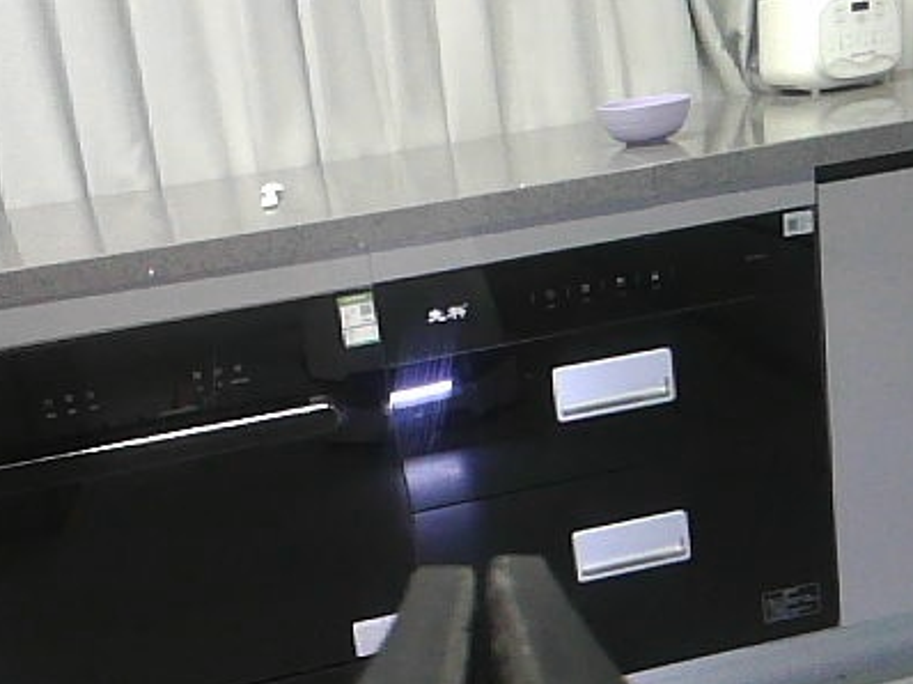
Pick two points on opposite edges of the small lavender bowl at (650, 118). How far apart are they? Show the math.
True span ≈ 11.5 cm
Edge pixels: (603, 125), (687, 113)
Span in the image = sqrt((687 - 603)^2 + (125 - 113)^2) = 85 px
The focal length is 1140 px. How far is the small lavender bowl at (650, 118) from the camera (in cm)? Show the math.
Depth = focal length * true span / span in the image = 1140 * 11.5 / 85 = 154.2 cm
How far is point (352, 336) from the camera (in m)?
1.42
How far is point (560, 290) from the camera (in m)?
1.45
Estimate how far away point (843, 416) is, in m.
1.58
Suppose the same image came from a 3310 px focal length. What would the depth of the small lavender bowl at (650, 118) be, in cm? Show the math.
Depth = focal length * true span / span in the image = 3310 * 11.5 / 85 = 447.8 cm
